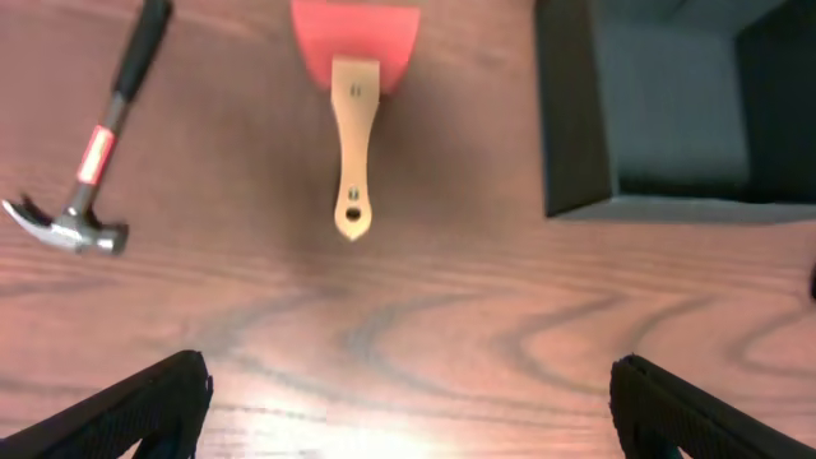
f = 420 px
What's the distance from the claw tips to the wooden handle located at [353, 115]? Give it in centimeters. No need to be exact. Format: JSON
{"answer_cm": 23}
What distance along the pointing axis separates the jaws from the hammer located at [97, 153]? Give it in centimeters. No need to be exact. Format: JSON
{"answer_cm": 18}
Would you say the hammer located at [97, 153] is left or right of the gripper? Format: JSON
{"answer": "left"}
